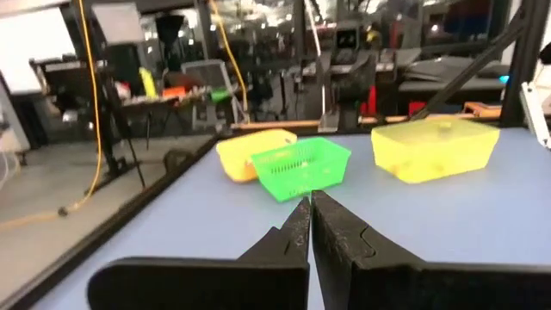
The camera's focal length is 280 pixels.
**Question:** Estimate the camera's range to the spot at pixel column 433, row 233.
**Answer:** The depth is 33.2 centimeters.

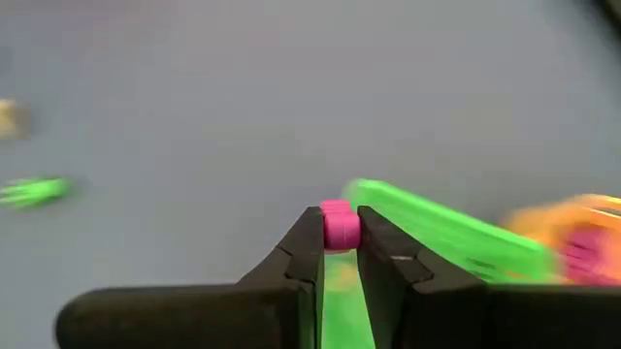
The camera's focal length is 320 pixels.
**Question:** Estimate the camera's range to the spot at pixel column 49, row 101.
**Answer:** The depth is 21.7 centimeters.

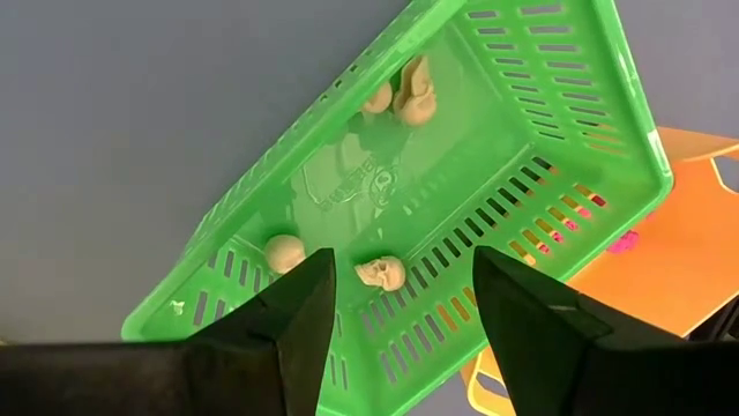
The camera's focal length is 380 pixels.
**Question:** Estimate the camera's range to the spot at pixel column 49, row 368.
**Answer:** The depth is 3.6 centimeters.

